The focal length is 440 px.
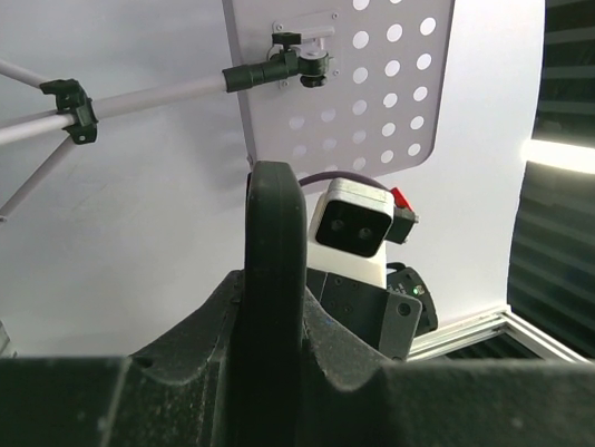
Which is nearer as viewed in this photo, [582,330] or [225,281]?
[225,281]

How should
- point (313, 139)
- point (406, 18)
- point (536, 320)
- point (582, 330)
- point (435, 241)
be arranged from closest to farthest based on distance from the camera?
point (406, 18)
point (313, 139)
point (435, 241)
point (582, 330)
point (536, 320)

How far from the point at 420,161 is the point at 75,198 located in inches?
20.18

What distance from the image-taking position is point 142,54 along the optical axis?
589 mm

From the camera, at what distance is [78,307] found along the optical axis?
682 mm

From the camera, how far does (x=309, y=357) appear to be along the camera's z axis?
3.22 inches

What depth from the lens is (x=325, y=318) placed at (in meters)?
0.102

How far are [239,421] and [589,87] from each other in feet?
8.283

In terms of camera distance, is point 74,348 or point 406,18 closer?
point 406,18

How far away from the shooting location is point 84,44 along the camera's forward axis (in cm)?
56.5

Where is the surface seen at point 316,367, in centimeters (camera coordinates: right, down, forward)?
(0.3, 2.4, 7.3)

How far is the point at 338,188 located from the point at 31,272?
0.578m

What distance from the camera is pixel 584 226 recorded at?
90.24 inches

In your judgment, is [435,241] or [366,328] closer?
[366,328]

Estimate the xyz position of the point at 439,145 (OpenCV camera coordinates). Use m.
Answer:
(0.239, -0.131, 0.753)

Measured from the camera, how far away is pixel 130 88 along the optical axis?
598 millimetres

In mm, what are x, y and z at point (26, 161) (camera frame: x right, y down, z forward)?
(-382, -88, 590)

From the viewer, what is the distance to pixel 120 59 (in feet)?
1.914

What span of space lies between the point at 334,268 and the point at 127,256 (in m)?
0.490

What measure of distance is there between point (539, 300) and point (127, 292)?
2680mm

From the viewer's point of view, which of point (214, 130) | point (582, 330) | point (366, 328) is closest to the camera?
point (366, 328)

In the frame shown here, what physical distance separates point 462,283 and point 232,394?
0.881 m

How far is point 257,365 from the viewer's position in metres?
0.092
